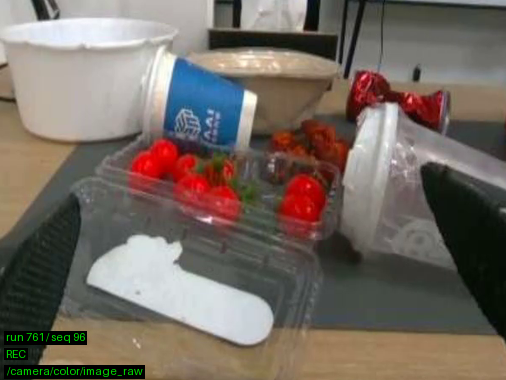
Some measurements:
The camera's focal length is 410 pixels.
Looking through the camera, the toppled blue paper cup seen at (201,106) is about 42.8 cm away.
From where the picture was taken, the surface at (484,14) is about 295.3 cm away.
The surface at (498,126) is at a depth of 61.5 cm.
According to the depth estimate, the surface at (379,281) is 29.6 cm from the camera.
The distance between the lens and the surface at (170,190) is 31.6 cm.
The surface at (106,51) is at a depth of 42.3 cm.
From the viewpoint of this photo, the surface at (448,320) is 27.0 cm away.
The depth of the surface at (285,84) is 48.2 cm.
